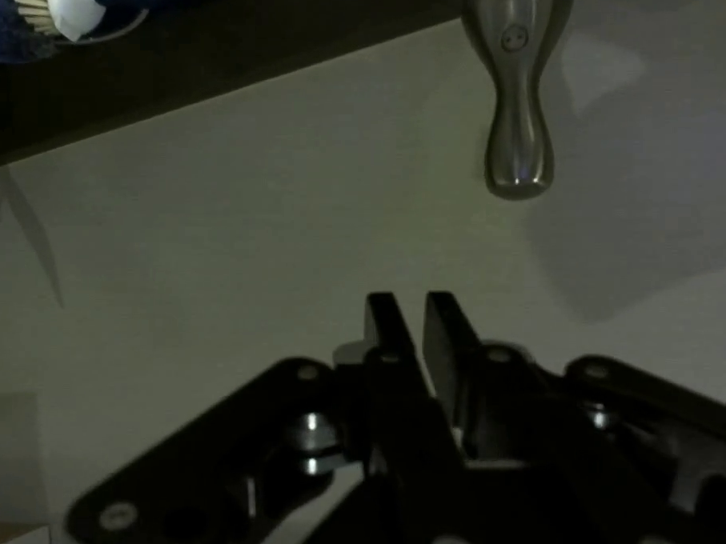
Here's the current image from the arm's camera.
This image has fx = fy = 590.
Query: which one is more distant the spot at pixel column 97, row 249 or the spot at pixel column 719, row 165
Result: The spot at pixel column 97, row 249 is the more distant one.
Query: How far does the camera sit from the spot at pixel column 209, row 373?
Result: Estimated at 0.434 metres.
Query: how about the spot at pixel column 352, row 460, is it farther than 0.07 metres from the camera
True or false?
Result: true
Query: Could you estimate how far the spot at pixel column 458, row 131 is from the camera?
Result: 0.384 metres, roughly.
